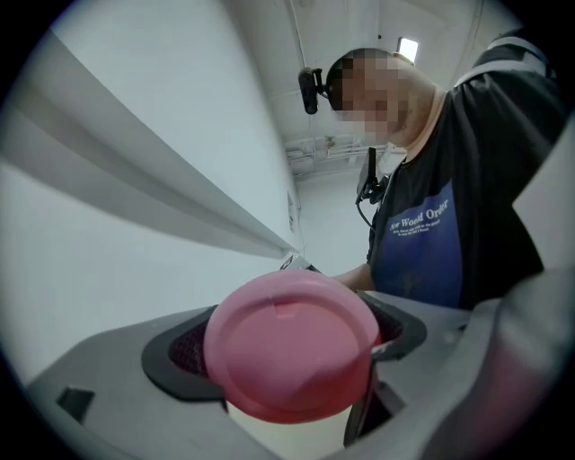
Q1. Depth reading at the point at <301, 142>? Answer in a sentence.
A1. The depth is 1.98 m.

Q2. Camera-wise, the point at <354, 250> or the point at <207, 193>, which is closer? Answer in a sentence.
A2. Pretty sure it's the point at <207, 193>.

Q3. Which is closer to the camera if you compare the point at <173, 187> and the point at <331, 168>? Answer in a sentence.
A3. The nearer one is the point at <173, 187>.

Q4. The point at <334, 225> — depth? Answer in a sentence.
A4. It's 2.50 m away.

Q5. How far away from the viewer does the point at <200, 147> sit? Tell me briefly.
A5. 0.34 m.

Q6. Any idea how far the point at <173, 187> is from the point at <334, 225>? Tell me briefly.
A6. Close to 2.47 m.

